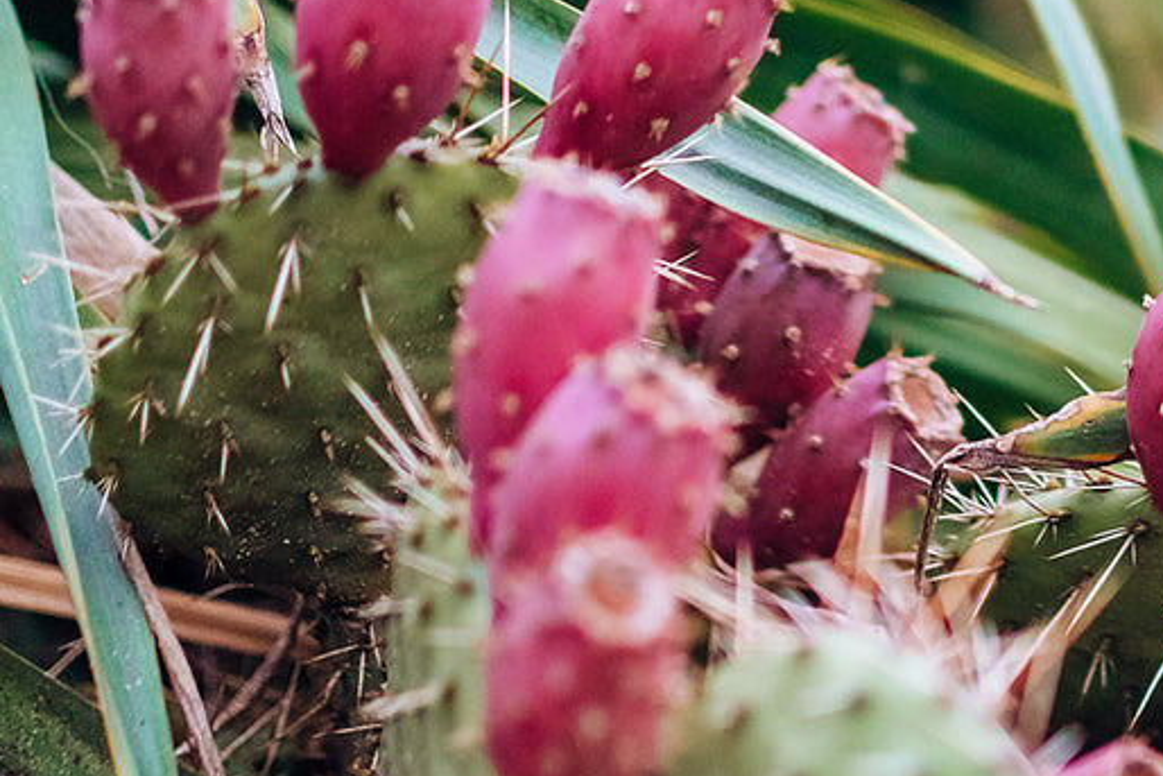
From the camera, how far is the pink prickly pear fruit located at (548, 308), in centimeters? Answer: 31.3 centimeters
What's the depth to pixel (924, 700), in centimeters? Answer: 30.1 centimeters
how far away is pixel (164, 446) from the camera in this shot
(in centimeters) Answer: 37.6 centimeters
